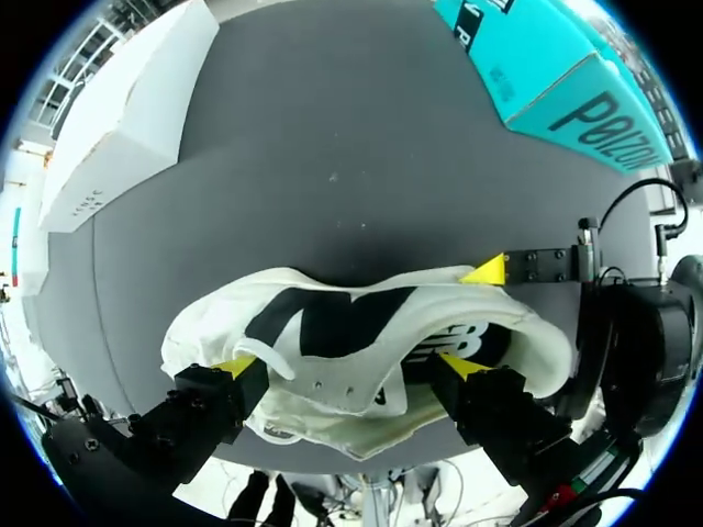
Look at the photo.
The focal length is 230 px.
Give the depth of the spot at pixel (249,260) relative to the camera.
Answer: approximately 185 mm
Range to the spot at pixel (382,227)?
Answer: approximately 184 mm
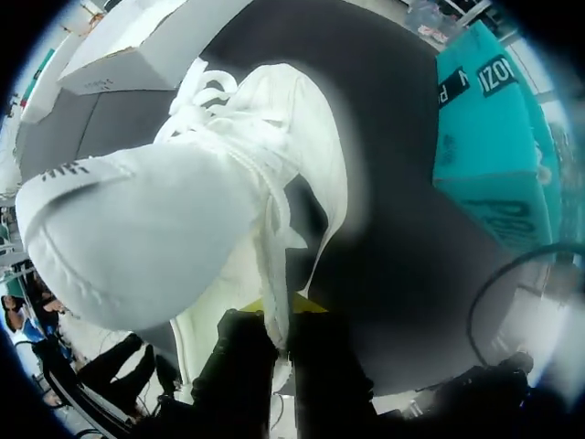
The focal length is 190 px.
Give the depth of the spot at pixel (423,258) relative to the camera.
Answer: approximately 204 mm
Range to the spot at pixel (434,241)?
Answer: approximately 203 mm
